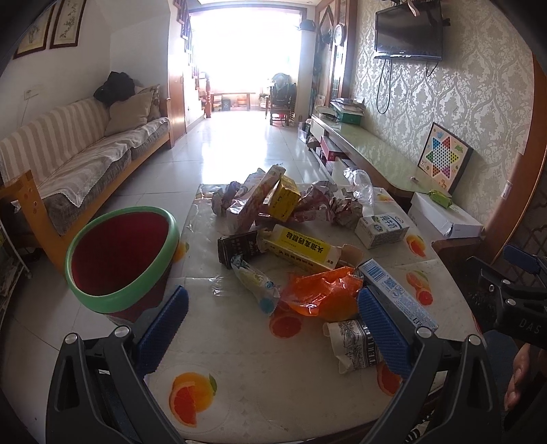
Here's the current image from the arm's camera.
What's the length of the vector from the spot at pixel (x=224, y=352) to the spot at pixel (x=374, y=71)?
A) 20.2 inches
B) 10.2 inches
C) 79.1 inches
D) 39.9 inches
C) 79.1 inches

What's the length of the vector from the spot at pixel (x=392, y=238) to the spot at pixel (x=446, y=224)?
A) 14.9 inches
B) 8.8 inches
A) 14.9 inches

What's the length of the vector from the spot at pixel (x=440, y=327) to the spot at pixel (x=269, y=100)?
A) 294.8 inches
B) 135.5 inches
B) 135.5 inches

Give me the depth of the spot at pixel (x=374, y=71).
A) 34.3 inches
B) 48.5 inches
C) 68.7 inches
B) 48.5 inches

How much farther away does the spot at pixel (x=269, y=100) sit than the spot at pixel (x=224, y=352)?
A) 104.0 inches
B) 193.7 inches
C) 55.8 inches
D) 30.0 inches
A) 104.0 inches

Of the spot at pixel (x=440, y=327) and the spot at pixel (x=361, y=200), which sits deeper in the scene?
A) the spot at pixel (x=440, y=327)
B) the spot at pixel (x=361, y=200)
B) the spot at pixel (x=361, y=200)

